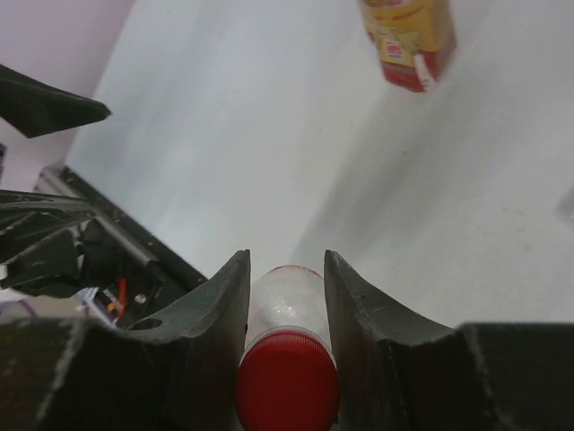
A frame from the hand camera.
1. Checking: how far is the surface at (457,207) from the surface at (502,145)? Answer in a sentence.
Taking depth into account, the surface at (457,207) and the surface at (502,145) are 71 millimetres apart.
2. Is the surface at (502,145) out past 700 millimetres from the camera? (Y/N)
N.
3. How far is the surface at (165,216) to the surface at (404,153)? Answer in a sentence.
The real-world distance between the surface at (165,216) and the surface at (404,153) is approximately 350 millimetres.
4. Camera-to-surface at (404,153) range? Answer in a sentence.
Seen from the camera, the surface at (404,153) lies at a depth of 371 millimetres.
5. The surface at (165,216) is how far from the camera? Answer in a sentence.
The surface at (165,216) has a depth from the camera of 522 millimetres.
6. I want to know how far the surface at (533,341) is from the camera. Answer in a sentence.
As far as I can tell, the surface at (533,341) is 33 millimetres from the camera.
